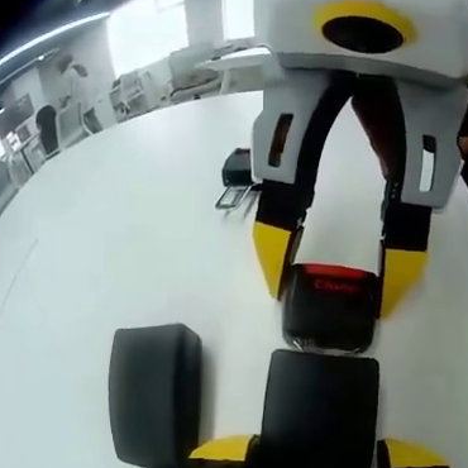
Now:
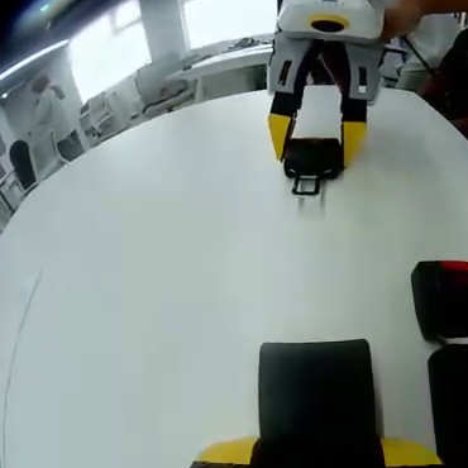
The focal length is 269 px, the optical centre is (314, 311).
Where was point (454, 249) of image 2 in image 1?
[368, 259]
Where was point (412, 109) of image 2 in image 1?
hidden
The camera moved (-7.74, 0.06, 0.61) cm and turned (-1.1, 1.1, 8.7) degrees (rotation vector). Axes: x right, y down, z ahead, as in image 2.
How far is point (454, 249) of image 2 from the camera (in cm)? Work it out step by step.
Match in image 1: (368, 259)
Lens distortion: too large to triangulate
Depth: about 18.0 cm
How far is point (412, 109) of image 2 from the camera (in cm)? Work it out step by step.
Match in image 1: hidden, so can't triangulate
Depth: about 33.4 cm
